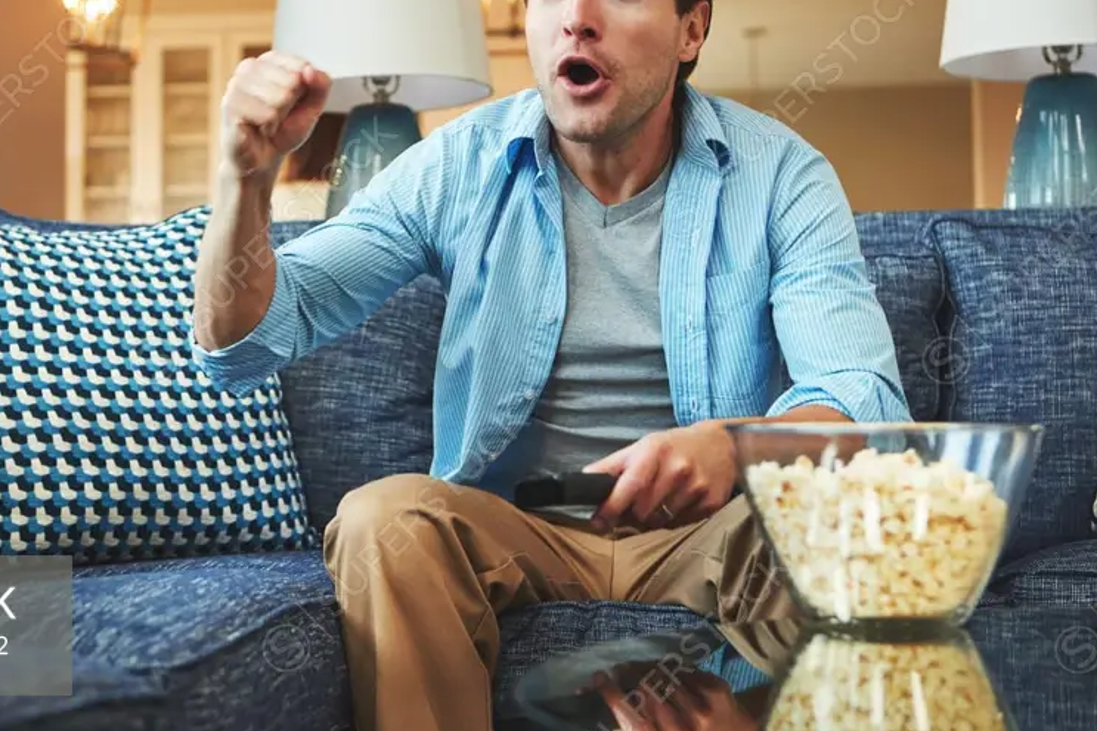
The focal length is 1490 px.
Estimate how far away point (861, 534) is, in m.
0.976
